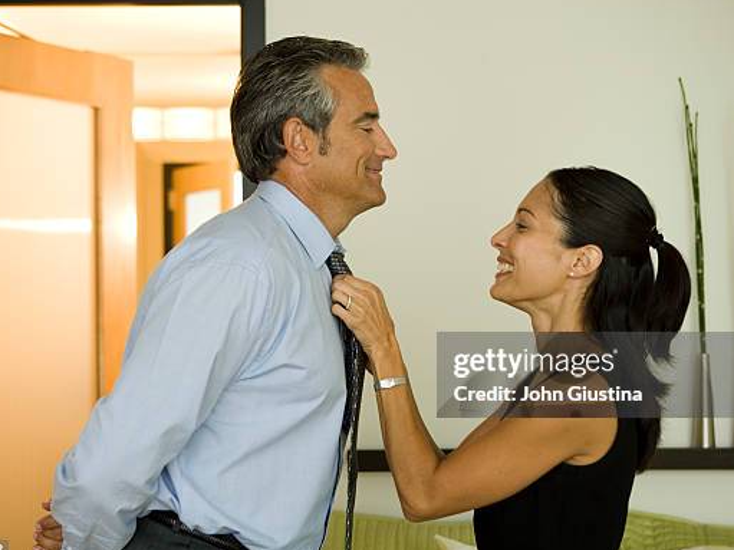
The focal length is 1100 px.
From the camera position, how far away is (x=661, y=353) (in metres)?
1.95

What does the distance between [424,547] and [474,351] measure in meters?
0.58

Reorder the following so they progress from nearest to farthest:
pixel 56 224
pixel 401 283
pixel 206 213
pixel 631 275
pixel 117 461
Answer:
pixel 117 461
pixel 631 275
pixel 401 283
pixel 56 224
pixel 206 213

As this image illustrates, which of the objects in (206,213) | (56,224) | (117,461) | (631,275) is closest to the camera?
(117,461)

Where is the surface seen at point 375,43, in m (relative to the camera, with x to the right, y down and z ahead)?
(0.02, -0.66, 3.16)

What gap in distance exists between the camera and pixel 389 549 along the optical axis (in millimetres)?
3003

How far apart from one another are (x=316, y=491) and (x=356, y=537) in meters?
1.39

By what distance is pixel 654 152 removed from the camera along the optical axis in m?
3.21

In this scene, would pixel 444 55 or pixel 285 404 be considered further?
pixel 444 55

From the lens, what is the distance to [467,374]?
3338 millimetres

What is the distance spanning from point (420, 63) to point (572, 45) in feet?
1.46

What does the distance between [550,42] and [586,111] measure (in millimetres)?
225

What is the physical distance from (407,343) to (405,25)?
0.92 metres

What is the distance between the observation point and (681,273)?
6.47 ft

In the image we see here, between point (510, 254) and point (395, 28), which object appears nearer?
point (510, 254)

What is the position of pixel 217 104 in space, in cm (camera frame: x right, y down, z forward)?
(-80, -91, 588)

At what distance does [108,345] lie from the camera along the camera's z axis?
13.6ft

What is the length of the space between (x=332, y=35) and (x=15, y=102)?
1270 mm

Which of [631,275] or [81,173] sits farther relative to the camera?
[81,173]

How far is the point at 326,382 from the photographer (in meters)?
1.69

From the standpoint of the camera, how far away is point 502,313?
316cm

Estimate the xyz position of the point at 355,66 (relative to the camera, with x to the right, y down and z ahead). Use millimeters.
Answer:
(-20, -357, 1890)

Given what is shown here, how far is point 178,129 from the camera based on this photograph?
599cm
